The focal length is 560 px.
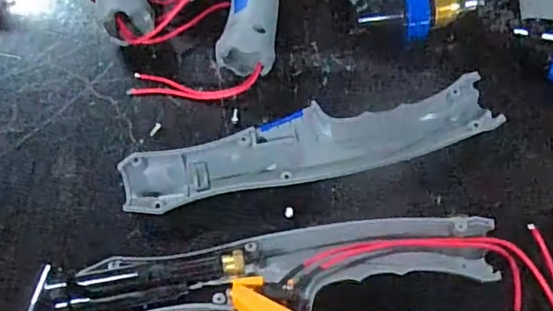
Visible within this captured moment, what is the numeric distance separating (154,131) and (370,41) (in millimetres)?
157

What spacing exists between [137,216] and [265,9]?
0.15 m

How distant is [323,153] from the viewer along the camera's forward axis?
0.34 meters

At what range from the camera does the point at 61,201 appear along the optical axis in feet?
1.12

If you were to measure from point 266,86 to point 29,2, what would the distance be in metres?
0.18

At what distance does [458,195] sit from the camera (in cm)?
33.7

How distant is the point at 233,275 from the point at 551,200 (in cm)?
19.5

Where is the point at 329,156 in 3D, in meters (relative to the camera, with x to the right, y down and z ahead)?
(0.033, 0.001, 0.342)

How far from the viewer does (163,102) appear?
1.197 ft

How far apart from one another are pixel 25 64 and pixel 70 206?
0.11 metres

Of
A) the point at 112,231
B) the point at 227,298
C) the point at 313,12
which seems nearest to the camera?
the point at 227,298

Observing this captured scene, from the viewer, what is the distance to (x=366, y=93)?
36.3 centimetres

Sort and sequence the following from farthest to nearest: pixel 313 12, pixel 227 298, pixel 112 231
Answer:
pixel 313 12
pixel 112 231
pixel 227 298

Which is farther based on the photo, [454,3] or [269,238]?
[454,3]

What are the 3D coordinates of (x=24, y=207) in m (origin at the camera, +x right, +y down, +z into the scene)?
(-0.156, 0.032, 0.343)

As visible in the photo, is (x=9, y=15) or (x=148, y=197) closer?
(x=148, y=197)

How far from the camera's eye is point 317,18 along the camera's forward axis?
0.38 meters

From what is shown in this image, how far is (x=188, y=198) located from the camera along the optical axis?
329 millimetres

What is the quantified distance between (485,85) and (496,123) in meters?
0.04

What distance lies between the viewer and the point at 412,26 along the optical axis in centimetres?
35.5

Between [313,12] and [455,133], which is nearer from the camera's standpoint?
[455,133]

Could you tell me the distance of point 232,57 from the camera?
363 mm

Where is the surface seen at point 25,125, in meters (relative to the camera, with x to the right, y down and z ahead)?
(-0.164, -0.019, 0.362)
